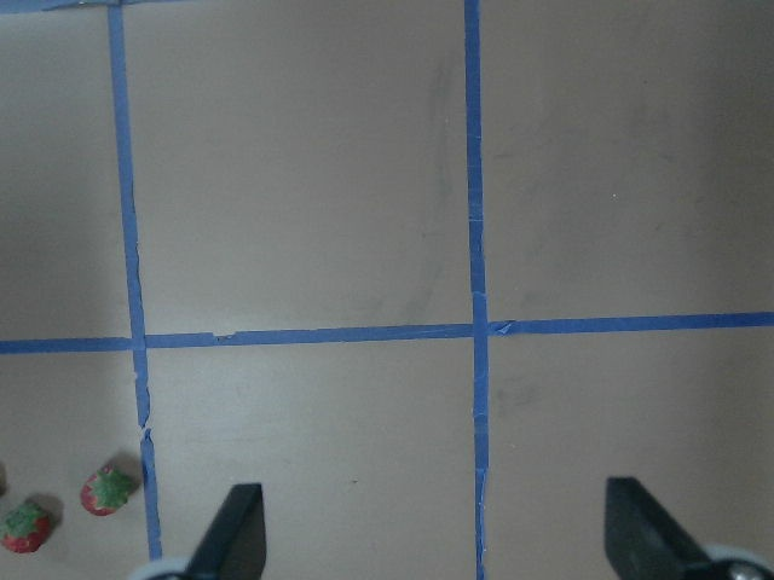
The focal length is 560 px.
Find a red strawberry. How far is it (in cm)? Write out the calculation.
Position in the image: (26, 528)
Edge pixels: (9, 513), (40, 544)
Apparent span = √((40 - 9)² + (544 - 513)²) = 44 px
Physical span ≈ 3.1 cm
Depth = focal length × physical span / apparent span = 560 × 3.1 / 44 = 39.5 cm
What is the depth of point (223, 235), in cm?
39.3
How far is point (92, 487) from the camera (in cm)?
38.4
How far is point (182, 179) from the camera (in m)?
0.390
